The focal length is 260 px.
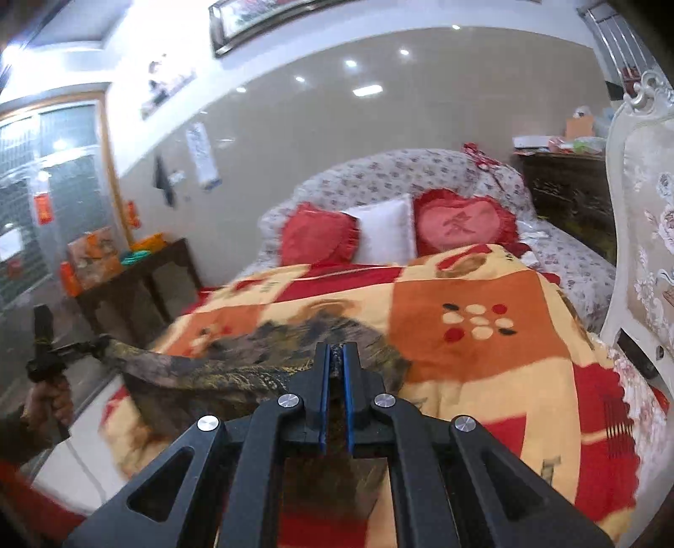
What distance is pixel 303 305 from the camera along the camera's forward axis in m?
0.576

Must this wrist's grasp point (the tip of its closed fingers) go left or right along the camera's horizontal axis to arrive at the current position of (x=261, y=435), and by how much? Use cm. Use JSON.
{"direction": "left", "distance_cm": 2.2}

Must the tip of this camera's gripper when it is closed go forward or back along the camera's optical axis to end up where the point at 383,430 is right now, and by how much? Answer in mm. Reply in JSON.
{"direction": "back", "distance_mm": 60}

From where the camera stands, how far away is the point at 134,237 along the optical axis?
2.074 m

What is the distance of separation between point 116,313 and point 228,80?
1.740 metres

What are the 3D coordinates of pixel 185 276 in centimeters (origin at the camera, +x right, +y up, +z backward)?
(-132.9, 4.9, -198.9)

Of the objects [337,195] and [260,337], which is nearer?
[260,337]

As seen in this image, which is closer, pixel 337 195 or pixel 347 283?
pixel 347 283

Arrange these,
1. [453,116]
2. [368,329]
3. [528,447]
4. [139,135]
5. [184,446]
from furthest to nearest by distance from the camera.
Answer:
[139,135] > [453,116] > [368,329] > [528,447] > [184,446]

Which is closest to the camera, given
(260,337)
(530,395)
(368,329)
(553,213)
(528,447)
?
(528,447)

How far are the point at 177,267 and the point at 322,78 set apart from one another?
1850mm

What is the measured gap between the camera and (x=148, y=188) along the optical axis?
1.766m

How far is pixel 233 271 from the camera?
6.203 feet

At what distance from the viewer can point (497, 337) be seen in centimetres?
36.5

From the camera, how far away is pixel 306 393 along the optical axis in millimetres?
84

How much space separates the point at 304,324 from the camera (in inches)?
20.29

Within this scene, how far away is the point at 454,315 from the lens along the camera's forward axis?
1.425 ft

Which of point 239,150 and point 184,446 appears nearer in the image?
point 184,446

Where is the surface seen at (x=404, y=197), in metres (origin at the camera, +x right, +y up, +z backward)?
(0.276, 0.352, -1.012)

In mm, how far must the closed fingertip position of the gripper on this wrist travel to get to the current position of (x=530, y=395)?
318

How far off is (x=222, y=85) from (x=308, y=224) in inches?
51.16

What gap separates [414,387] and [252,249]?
161.4 centimetres

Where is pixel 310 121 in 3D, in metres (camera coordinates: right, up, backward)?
(-0.158, 0.923, -1.276)

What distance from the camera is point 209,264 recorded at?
1931mm

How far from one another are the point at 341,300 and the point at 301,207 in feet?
2.539

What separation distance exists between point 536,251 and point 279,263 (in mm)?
1100

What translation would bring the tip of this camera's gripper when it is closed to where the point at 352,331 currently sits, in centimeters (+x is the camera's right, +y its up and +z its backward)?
(2.4, -4.7, -31.2)
